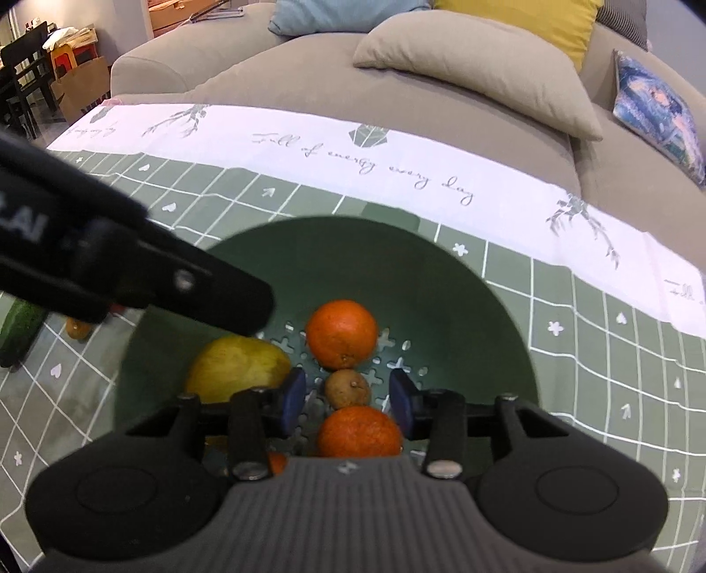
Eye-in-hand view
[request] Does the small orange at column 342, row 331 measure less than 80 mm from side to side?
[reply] yes
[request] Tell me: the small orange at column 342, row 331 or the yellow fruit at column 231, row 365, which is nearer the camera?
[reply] the yellow fruit
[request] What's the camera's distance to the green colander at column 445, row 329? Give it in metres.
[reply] about 0.190 m
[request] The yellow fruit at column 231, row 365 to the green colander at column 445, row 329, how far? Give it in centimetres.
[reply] about 12.1 cm
